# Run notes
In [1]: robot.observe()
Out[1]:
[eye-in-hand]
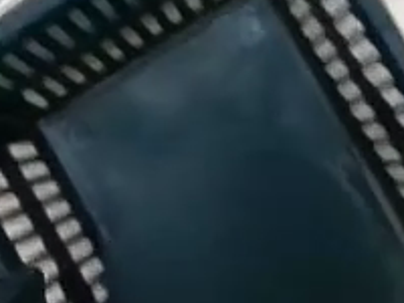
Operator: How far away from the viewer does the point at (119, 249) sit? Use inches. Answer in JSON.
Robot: {"result_in": 8.3}
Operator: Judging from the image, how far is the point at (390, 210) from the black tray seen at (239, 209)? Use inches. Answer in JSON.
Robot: {"result_in": 1.8}
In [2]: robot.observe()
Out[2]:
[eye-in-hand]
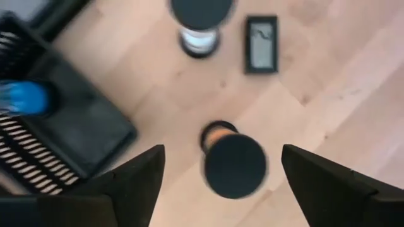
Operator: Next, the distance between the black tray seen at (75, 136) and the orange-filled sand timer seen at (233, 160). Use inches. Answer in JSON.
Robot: {"result_in": 7.5}
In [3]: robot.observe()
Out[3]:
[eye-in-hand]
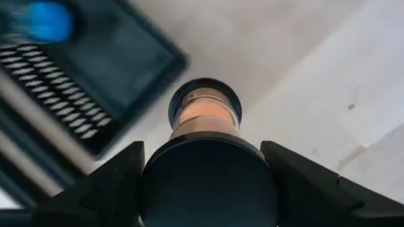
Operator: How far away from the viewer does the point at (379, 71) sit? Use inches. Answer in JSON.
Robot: {"result_in": 8.8}
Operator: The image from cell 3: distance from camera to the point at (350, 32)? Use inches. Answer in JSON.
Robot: {"result_in": 8.5}
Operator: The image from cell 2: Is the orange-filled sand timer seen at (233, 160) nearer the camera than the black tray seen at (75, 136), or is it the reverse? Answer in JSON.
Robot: {"result": "orange-filled sand timer"}
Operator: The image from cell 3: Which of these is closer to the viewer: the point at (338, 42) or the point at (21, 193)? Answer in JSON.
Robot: {"result": "point at (338, 42)"}
